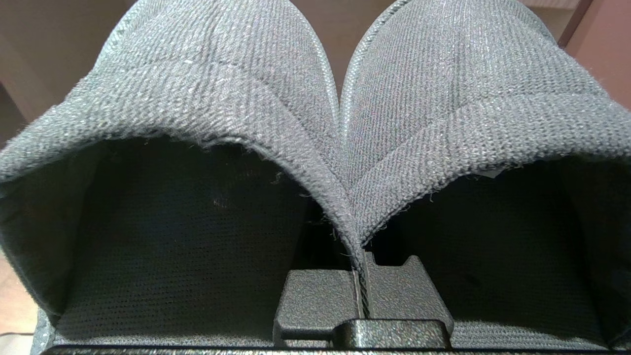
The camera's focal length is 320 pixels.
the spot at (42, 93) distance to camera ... 80 centimetres.
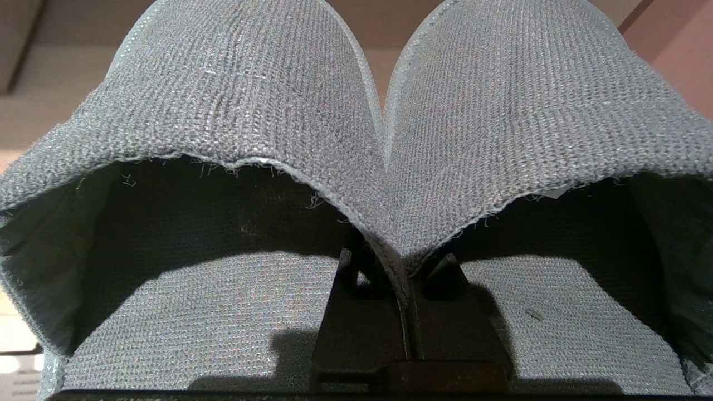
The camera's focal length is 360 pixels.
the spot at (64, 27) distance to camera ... 81 centimetres.
